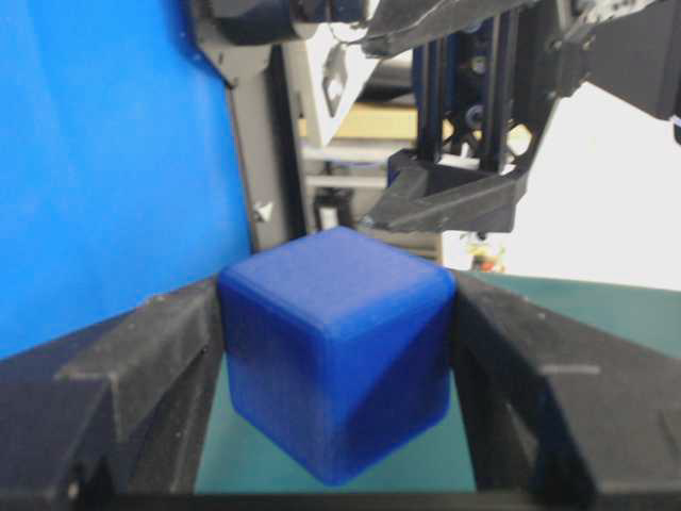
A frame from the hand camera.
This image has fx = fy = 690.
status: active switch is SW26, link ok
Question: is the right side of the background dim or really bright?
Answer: really bright, washed out

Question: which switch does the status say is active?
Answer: SW26

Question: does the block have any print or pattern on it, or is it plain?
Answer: it's plain, with no print or pattern that i can see.

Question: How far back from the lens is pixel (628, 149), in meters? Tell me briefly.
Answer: 2.6 m, roughly.

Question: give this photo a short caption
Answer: blue block held in a robot gripper

